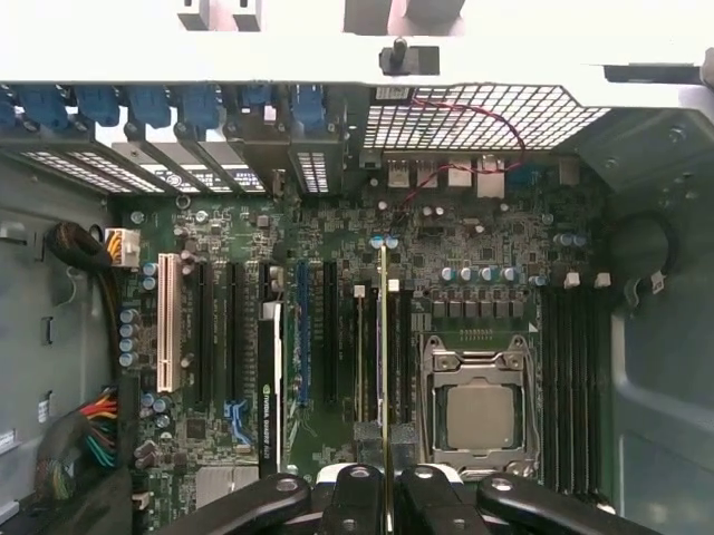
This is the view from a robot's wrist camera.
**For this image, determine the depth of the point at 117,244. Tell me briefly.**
Maybe 26.0 centimetres.

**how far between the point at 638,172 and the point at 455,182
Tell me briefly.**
My estimate is 9.4 centimetres.

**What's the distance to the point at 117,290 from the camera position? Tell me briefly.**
It's roughly 28.0 centimetres from the lens.

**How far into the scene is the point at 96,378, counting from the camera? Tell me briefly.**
Maybe 26.6 centimetres.

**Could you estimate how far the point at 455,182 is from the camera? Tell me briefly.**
It's about 26.5 centimetres away.

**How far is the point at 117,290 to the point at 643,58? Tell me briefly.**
That's roughly 29.7 centimetres.

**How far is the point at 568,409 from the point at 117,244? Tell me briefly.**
Estimated: 30.2 centimetres.

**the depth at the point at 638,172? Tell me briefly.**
Looks like 22.2 centimetres.

